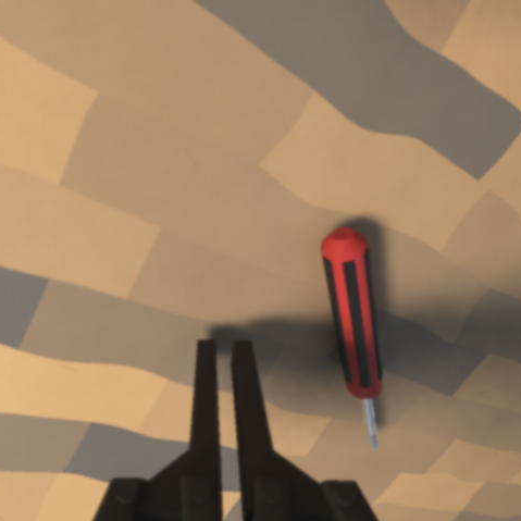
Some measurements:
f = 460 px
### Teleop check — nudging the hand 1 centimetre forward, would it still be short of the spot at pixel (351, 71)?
yes

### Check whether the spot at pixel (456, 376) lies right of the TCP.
yes

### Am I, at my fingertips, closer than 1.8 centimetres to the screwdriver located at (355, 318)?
no

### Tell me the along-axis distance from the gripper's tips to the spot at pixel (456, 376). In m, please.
0.030

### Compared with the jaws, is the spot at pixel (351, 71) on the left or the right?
right

